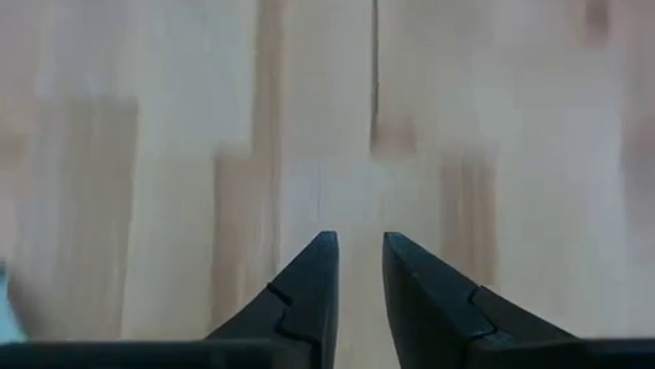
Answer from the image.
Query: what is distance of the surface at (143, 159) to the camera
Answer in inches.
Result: Approx. 6.3 in.
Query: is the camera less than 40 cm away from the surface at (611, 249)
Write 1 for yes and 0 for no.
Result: 1
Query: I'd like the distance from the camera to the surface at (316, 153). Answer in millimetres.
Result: Approx. 157 mm.
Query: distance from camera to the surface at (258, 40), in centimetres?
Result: Approx. 16.3 cm.
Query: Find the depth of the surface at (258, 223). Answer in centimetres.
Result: Approx. 15.5 cm.
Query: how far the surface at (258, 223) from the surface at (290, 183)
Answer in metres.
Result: Approx. 0.018 m.
